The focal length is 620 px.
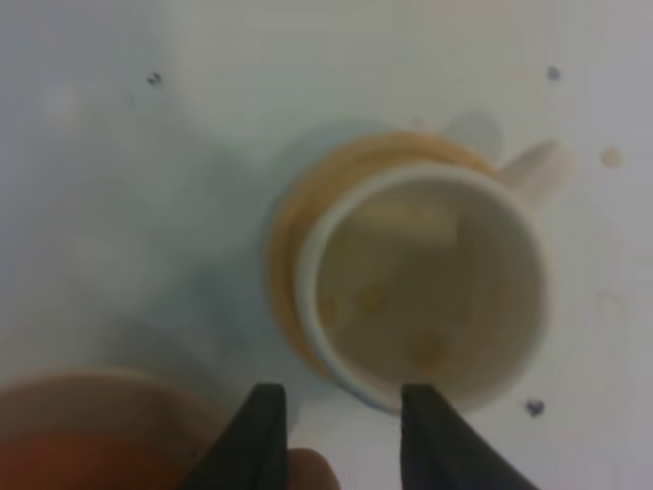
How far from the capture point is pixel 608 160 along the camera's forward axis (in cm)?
17.4

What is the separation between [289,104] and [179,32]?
35 mm

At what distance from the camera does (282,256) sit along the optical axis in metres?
0.172

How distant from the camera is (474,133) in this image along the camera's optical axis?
0.173 m

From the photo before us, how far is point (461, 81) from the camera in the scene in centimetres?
17.2

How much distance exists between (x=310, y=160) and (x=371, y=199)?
0.020 meters

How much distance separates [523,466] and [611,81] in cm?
11.0

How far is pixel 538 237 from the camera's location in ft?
0.566

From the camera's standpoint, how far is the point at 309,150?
0.171m

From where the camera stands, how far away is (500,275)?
0.570 feet

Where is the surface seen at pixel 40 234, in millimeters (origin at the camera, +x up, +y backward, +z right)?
(2, -170, -77)

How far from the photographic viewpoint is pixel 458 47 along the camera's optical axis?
17.2cm

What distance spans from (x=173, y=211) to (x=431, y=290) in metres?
0.074

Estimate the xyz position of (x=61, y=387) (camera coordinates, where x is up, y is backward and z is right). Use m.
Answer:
(-0.039, -0.170, -0.071)
